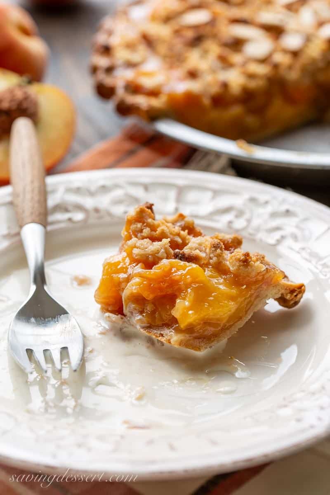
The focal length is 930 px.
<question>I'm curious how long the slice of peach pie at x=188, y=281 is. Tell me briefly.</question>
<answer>close to 0.07 m</answer>
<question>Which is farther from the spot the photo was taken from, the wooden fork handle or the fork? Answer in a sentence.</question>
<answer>That's the wooden fork handle.</answer>
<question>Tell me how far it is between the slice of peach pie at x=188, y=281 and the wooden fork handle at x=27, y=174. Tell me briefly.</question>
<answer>roughly 0.10 m</answer>
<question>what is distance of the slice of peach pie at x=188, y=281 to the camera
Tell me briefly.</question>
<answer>Around 0.32 m.</answer>
